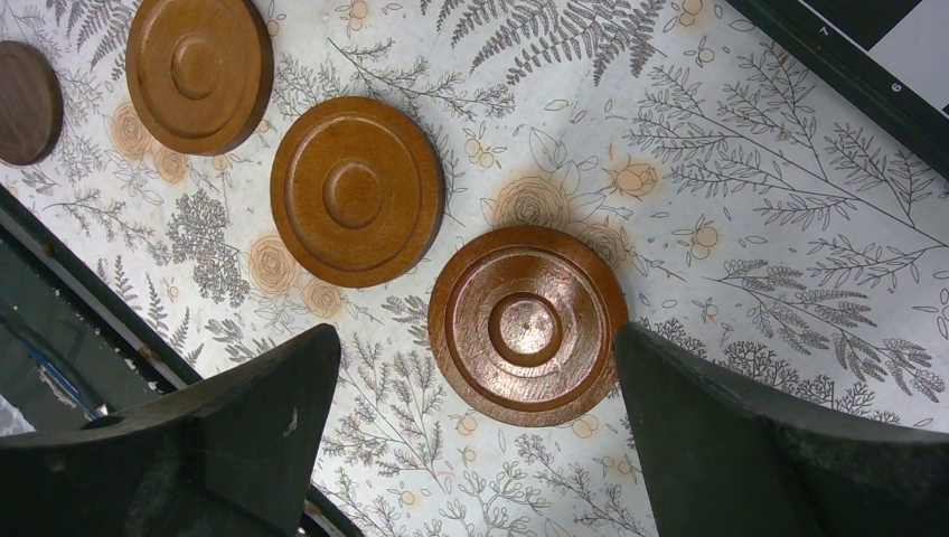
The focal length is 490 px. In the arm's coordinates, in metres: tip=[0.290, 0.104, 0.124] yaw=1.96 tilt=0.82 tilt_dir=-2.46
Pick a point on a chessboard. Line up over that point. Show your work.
Chessboard: at (856, 50)
Going straight down, the gripper lands at: (543, 287)
Gap right in the image ≈ 0.130 m
Gap up in the image ≈ 0.101 m
Image right, in the arm's axes = (cos(yaw), sin(yaw)) = (cos(1.96), sin(1.96)) = (-0.379, 0.925)
Image up, in the arm's axes = (-sin(yaw), cos(yaw)) = (-0.925, -0.379)
Move = gap right × image right + gap up × image up = 0.130 × (-0.379, 0.925) + 0.101 × (-0.925, -0.379) = (-0.143, 0.082) m
Goal = tip + move = (0.290, 0.104) + (-0.143, 0.082) = (0.147, 0.186) m
Length of the move = √((-0.143)² + 0.082²) = 0.165 m
Lined up before moving (within 0.02 m)? 0.165 ≥ 0.02, so no
